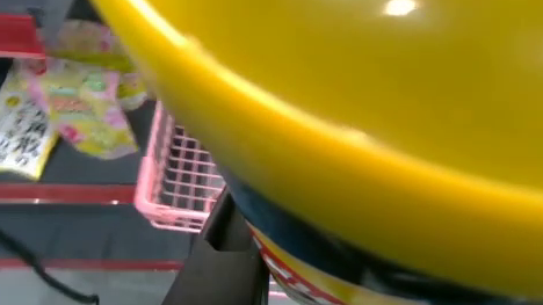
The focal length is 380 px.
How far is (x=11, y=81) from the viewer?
0.794 metres

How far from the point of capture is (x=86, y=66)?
0.612 meters

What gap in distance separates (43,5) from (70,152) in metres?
0.443

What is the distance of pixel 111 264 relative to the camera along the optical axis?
1.056m

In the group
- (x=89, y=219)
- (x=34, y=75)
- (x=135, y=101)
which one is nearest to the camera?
(x=34, y=75)

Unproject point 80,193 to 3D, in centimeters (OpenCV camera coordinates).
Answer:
(-35.5, 7.6, 74.3)

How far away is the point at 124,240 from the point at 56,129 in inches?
16.75

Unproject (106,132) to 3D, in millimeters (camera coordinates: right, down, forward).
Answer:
(-287, -34, 690)

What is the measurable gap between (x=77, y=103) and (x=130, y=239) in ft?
1.761

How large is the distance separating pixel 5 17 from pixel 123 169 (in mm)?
409

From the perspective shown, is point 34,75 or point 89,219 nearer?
point 34,75

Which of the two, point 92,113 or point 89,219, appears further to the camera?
point 89,219

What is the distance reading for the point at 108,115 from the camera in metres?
0.650

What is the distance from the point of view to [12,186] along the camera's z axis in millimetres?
729

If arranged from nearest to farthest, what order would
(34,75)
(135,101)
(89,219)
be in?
(34,75)
(135,101)
(89,219)

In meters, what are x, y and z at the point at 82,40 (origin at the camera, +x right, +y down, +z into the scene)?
(-0.312, -0.187, 0.658)

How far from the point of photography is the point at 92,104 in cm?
63.4

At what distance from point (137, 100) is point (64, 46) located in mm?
160

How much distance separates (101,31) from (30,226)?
69.2 cm

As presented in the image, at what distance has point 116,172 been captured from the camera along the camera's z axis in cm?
74.0

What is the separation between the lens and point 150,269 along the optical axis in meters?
1.071

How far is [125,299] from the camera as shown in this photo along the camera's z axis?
45.09 inches
